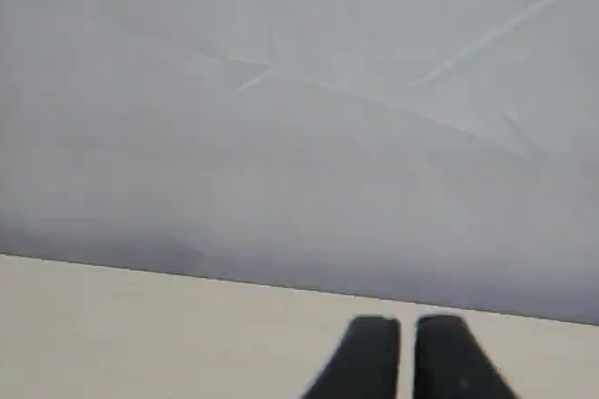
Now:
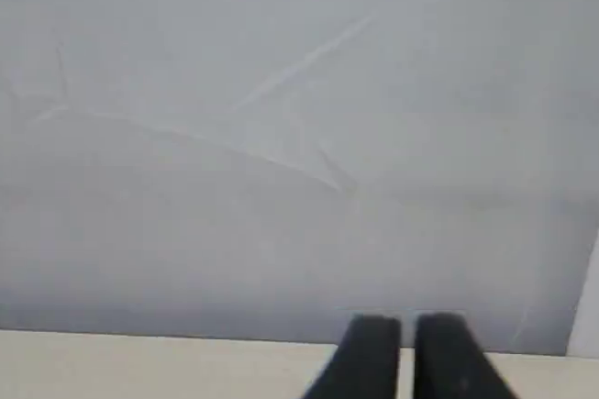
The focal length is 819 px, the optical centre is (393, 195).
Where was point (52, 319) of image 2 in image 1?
[250, 273]
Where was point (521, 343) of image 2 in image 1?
out of view
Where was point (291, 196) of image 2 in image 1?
[479, 166]
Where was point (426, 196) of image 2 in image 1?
out of view
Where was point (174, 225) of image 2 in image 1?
[365, 189]
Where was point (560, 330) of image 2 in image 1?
out of view
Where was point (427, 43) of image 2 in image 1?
out of view
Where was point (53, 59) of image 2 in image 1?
[262, 26]
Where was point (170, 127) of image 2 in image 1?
[366, 93]
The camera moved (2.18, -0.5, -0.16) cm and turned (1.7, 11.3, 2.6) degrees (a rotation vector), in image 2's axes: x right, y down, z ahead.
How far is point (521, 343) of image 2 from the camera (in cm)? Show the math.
In image 1: out of view, so can't triangulate
Depth by eye ≈ 77.1 cm
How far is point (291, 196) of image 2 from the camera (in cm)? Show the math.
In image 1: (479, 166)
Lens distortion: small
Without the rotation = (479, 166) rotated by (-1.7, -11.3, -2.6) degrees = (316, 190)
Shift in x = 316 - 291 = 25 px
Pixels from centre = 316 - 393 = -77 px
Depth = (focal length * move right - pixels from centre * move ahead) / shift = (819 * 2.18 - (-77) * (-0.16)) / 25 = (1785.42 - 12.32) / 25 = 1773.1 / 25 = 70.9 cm
